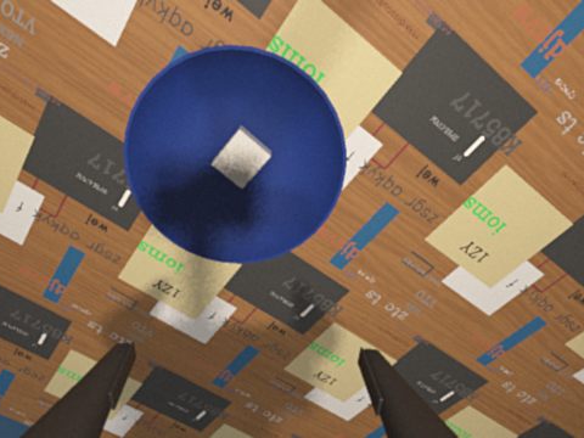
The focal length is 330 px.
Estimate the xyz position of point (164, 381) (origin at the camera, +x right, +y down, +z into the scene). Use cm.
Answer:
(-18.0, 22.8, 45.3)

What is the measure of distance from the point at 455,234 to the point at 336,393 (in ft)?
0.895

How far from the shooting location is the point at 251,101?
30.1cm

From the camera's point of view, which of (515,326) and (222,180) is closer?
(222,180)

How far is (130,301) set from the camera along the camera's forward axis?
391 millimetres

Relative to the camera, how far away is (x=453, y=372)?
1.552 feet

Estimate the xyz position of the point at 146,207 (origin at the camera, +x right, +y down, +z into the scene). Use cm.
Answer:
(-13.7, -1.1, 29.9)

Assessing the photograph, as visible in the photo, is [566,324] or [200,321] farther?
[566,324]

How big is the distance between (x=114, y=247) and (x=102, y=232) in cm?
2.1

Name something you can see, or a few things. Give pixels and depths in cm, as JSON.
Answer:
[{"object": "bowl", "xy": [198, 129], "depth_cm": 30.8}, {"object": "block", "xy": [241, 157], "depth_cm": 30.1}]

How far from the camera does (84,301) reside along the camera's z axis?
0.387m

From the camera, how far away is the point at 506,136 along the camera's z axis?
1.116ft

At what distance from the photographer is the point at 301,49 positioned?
29.2 centimetres

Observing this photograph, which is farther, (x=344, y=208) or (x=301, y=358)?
(x=301, y=358)

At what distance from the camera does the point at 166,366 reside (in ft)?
1.447

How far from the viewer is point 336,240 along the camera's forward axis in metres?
0.375

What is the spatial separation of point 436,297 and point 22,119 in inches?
18.96

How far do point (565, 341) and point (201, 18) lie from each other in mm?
552
